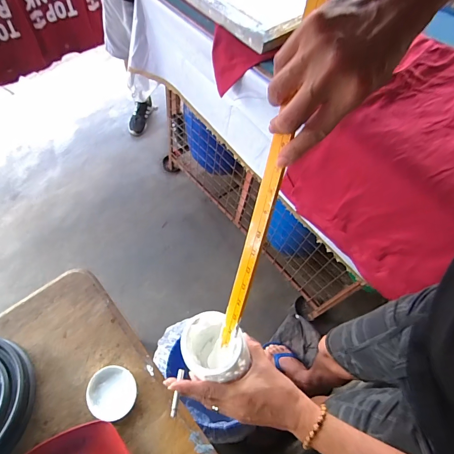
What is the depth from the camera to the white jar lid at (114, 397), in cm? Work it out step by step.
Edge pixels: (111, 365), (111, 422)
Physical size across the view ≈ 10.9 cm
Apparent size = 422 - 365 = 57 px
Focal length ≈ 320 px
Distance = focal length * physical size / apparent size = 320 * 10.9 / 57 = 61.2 cm
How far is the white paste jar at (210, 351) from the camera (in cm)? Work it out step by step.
Edge pixels: (215, 311), (215, 382)
Physical size across the view ≈ 10.9 cm
Apparent size = 382 - 311 = 71 px
Distance = focal length * physical size / apparent size = 320 * 10.9 / 71 = 49.1 cm
